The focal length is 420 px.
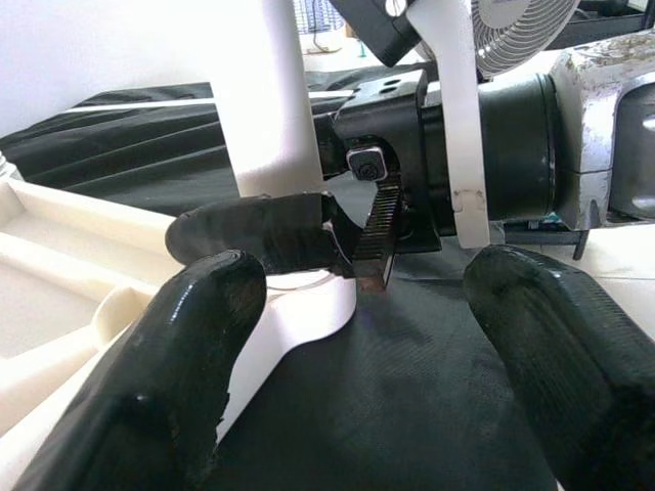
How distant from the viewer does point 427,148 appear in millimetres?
120

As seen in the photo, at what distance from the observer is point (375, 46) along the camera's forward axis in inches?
4.44

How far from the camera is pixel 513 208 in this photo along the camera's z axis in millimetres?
124

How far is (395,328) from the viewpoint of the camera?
0.707ft

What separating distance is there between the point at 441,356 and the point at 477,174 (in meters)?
0.112

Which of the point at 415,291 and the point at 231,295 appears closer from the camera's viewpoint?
the point at 231,295

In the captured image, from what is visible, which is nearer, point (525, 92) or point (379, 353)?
point (525, 92)

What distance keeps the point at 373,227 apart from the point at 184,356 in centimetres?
7.2

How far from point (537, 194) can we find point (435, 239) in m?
0.032

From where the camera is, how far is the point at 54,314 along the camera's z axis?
0.237m

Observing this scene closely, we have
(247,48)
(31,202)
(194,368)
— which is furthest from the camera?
(31,202)

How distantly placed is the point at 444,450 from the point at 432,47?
142 millimetres

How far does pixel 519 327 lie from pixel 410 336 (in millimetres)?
136

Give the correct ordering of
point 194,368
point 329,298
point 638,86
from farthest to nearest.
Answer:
point 329,298, point 638,86, point 194,368

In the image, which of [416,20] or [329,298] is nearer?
[416,20]

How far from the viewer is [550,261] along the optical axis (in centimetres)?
7.8

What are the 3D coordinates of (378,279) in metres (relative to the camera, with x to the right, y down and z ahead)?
(0.013, 0.010, 0.116)

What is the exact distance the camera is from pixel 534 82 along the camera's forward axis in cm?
11.6

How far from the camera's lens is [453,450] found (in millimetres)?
161

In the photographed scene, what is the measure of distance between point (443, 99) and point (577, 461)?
0.271ft

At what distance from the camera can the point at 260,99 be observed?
0.459ft

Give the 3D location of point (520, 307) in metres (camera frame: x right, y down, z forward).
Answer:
(0.035, 0.012, 0.077)

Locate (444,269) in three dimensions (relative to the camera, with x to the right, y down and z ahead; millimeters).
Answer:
(66, 15, 246)
